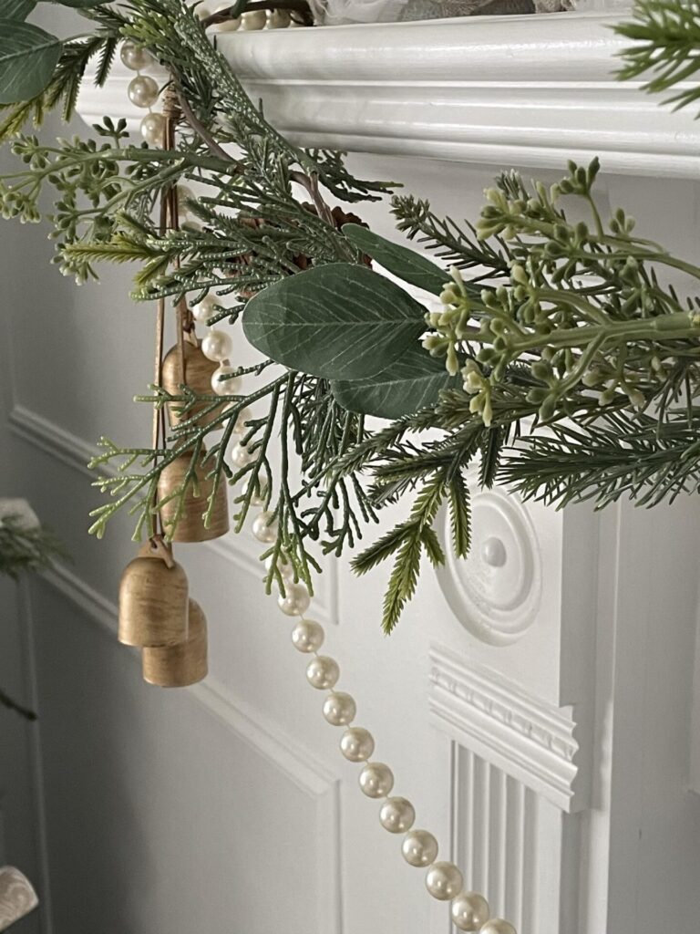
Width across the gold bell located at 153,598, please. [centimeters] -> 4 centimetres
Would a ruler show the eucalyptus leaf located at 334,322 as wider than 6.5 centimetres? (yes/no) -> no
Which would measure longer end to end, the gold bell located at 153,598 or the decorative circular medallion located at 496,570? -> the decorative circular medallion
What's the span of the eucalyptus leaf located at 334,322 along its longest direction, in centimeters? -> 8 centimetres
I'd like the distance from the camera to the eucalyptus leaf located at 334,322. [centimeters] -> 79 centimetres
